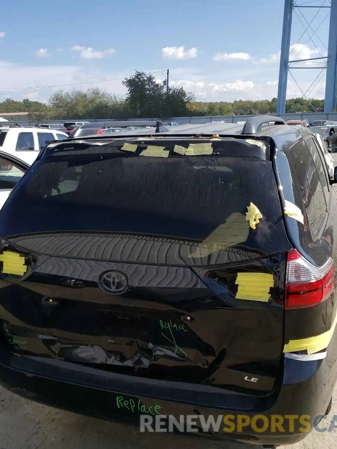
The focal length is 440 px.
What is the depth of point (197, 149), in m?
2.303
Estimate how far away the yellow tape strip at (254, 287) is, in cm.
195.3
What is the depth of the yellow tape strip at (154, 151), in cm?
239.6
